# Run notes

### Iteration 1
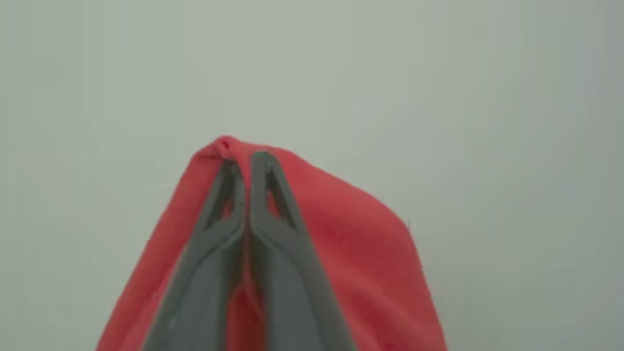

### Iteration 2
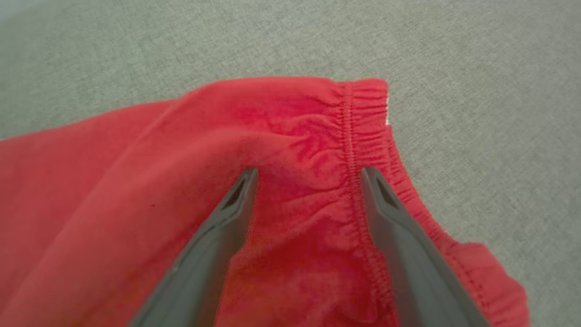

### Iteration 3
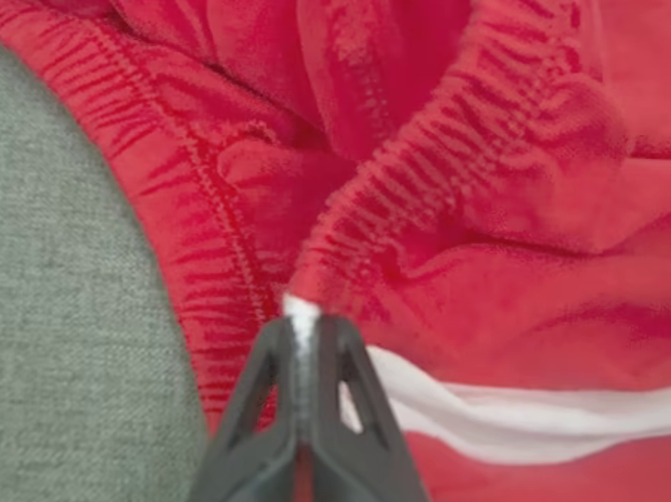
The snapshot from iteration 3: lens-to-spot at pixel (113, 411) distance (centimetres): 12.5
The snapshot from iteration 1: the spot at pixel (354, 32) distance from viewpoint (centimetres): 44.6
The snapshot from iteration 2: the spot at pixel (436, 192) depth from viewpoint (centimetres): 11.8
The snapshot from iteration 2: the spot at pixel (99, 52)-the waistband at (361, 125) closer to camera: waistband at (361, 125)
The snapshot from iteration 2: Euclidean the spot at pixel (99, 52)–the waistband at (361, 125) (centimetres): 14.8
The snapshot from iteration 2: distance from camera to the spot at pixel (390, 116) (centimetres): 12.9
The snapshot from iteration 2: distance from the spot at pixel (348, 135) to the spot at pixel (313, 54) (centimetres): 5.4
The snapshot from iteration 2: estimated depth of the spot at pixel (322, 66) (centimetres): 13.7
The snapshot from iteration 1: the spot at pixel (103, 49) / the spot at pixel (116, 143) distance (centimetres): 10.2
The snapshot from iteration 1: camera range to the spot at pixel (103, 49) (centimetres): 41.7
